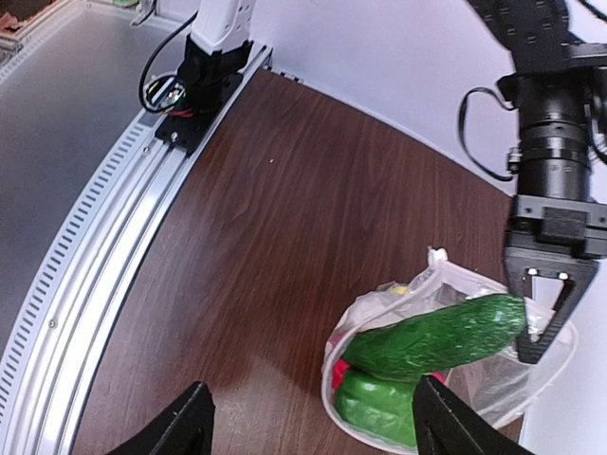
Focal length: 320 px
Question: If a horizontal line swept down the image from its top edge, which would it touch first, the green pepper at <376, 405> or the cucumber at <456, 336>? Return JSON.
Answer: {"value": "the cucumber"}

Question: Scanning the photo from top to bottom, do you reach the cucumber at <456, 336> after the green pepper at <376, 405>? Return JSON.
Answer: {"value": "no"}

